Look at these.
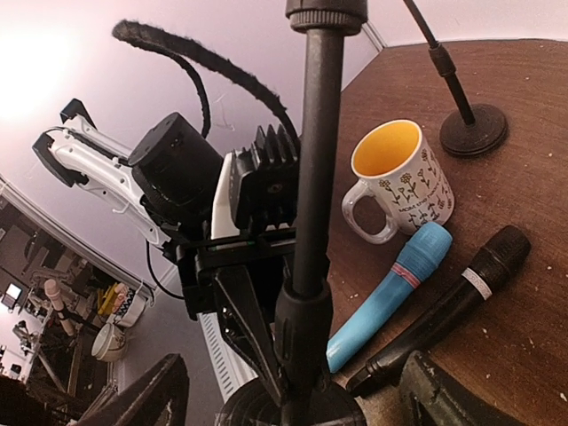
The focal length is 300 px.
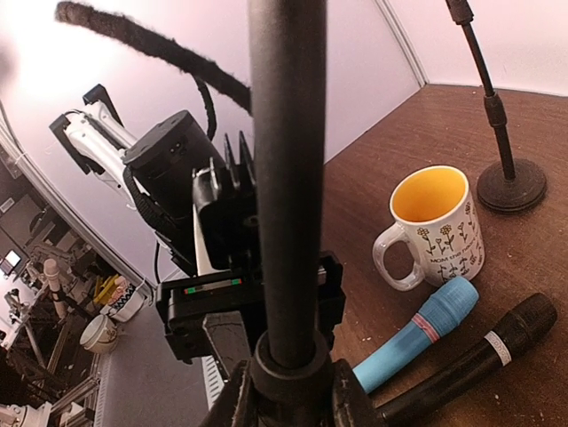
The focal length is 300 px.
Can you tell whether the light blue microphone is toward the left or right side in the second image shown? right
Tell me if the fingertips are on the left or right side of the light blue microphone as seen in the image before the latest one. left
